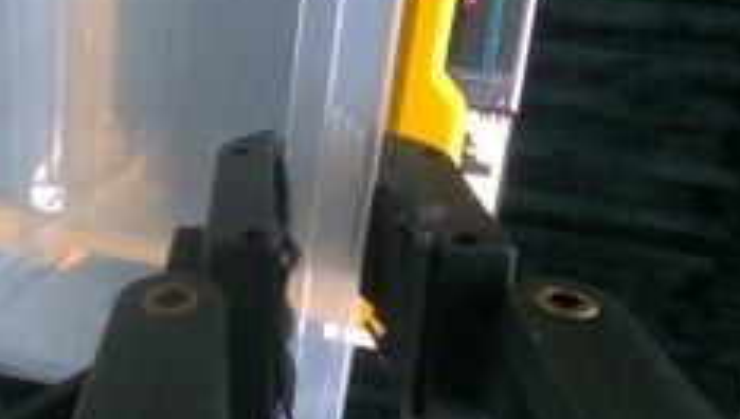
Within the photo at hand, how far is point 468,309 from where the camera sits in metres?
0.083

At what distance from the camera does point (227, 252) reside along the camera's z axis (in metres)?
0.078

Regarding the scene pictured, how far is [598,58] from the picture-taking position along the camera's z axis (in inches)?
76.50

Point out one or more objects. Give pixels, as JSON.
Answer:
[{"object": "clear drawer", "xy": [112, 14]}]

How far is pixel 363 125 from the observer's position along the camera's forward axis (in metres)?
0.099

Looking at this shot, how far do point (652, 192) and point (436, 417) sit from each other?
2139mm

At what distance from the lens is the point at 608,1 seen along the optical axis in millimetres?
1895

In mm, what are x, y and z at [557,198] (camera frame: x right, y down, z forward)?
(520, -36, 2071)

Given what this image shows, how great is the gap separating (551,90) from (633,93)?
0.221m

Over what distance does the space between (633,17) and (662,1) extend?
7.9cm

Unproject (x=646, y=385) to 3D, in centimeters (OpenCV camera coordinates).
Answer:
(2.4, 1.5, 6.6)

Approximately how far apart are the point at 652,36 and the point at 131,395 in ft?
6.816

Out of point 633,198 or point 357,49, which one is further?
point 633,198

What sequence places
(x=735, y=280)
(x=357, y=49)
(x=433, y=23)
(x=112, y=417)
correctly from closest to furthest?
1. (x=112, y=417)
2. (x=357, y=49)
3. (x=433, y=23)
4. (x=735, y=280)

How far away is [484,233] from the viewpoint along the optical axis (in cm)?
8.4

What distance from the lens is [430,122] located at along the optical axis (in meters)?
0.179

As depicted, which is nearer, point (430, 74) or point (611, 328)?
point (611, 328)

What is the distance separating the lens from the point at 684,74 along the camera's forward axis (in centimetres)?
196.8
